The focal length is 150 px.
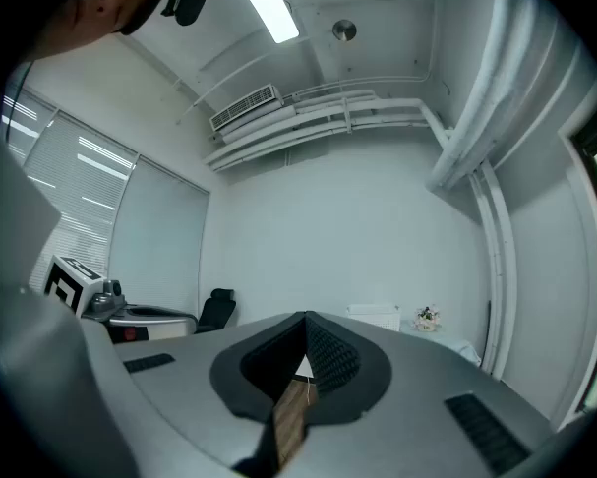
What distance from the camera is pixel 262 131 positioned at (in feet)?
4.854

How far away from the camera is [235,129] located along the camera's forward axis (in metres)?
1.537

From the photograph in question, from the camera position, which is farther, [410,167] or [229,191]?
[229,191]

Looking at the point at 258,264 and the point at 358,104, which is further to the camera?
the point at 258,264

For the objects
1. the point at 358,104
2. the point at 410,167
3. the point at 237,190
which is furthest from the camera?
the point at 237,190

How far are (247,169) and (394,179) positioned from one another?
6.956 ft

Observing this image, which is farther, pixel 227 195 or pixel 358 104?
pixel 227 195

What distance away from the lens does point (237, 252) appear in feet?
6.321

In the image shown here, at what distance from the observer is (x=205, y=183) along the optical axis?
1.912 meters

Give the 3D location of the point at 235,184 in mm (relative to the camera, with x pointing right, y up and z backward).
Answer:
(-1032, 887, -2254)

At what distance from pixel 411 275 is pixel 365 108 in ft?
5.579

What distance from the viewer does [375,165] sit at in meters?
1.468

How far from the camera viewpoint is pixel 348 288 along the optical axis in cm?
133.1

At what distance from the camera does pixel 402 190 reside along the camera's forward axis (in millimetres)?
1308

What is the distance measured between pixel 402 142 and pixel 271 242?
2043 millimetres

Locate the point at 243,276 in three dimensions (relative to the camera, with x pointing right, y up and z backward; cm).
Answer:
(-69.9, -48.0, -180.6)

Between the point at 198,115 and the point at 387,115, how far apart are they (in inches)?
104.38

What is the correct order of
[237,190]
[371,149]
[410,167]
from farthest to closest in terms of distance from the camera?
[237,190], [371,149], [410,167]

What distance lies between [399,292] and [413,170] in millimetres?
1304

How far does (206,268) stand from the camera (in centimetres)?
183.2

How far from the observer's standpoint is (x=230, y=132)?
1567mm

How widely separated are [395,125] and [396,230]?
1.181 meters

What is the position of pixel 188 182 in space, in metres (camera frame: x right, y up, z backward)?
(-1.476, 0.746, -1.668)
